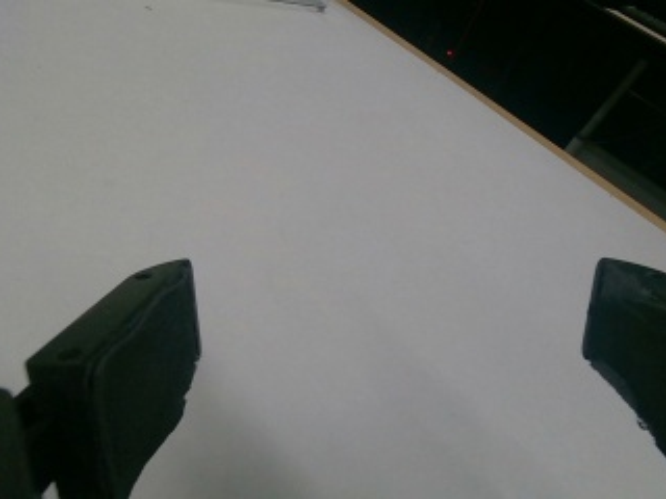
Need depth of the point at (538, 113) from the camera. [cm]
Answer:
around 151.0 cm
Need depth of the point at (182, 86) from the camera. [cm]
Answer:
around 25.1 cm
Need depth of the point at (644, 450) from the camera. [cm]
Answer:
around 18.0 cm
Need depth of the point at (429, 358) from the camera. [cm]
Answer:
around 17.3 cm
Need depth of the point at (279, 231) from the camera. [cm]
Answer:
around 19.4 cm
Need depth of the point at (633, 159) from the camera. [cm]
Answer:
around 143.3 cm
